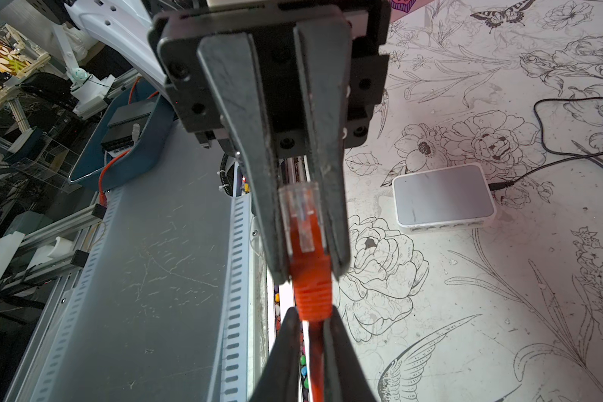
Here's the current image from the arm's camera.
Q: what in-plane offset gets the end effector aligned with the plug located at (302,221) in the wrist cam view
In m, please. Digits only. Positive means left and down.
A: [0.001, -0.043]
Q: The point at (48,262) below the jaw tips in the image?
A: no
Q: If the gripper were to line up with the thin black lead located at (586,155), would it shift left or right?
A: right
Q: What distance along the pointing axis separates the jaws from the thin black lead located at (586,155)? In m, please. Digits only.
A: 0.197
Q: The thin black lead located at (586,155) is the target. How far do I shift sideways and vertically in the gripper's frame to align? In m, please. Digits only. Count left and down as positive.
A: [-0.309, 0.022]
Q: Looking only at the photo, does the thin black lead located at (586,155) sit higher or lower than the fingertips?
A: higher
